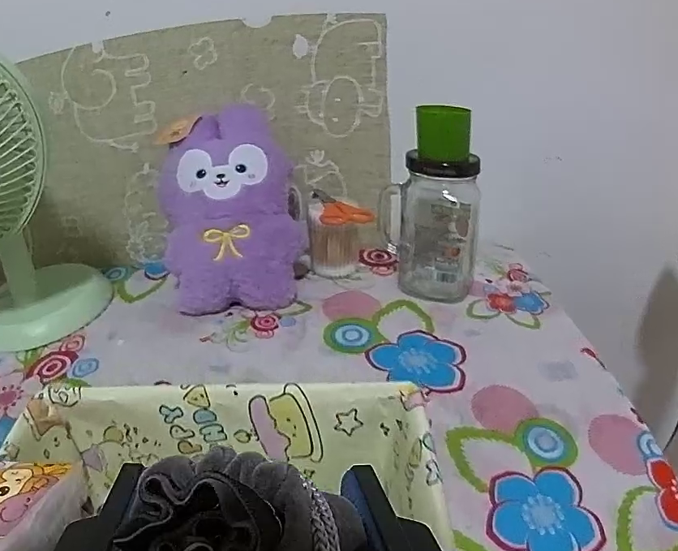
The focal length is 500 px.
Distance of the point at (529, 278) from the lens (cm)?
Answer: Roughly 54.1 centimetres.
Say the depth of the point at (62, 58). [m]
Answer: Roughly 0.475 metres.
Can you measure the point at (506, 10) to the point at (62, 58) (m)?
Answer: Roughly 0.513 metres.
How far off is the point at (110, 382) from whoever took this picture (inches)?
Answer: Roughly 14.9 inches.
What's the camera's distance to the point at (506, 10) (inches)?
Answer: Roughly 20.0 inches.
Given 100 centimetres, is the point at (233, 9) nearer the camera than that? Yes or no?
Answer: Yes.
